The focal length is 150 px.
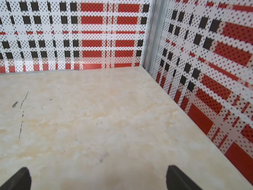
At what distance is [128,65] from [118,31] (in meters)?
0.119

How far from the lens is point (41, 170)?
0.198 meters

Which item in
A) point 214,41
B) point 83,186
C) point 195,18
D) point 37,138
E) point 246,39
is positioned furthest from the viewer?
point 195,18

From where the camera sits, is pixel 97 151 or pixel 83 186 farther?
pixel 97 151

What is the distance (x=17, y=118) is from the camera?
0.264 metres

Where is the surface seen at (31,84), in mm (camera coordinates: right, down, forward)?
(-261, -28, 362)

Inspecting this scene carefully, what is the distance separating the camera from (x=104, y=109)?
1.065 feet

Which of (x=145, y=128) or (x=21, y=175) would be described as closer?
(x=21, y=175)

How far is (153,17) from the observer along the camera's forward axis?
1.566ft

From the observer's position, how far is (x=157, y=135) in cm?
29.0

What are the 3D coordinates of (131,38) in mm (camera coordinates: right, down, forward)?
(12, -182, 510)

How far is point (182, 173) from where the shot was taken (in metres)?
0.092

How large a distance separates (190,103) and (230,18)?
7.44 inches

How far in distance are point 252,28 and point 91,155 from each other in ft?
1.073

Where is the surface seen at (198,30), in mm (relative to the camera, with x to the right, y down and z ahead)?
(160, -140, 372)

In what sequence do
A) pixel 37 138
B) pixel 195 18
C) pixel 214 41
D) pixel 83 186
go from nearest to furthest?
1. pixel 83 186
2. pixel 37 138
3. pixel 214 41
4. pixel 195 18

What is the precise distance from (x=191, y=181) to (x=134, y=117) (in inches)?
9.07

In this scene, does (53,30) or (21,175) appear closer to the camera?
(21,175)

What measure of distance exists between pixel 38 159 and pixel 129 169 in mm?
141

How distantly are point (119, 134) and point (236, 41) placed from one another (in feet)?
0.860

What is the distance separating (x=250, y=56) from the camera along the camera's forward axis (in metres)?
0.286

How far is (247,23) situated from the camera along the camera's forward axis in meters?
0.286

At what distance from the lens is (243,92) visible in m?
0.299
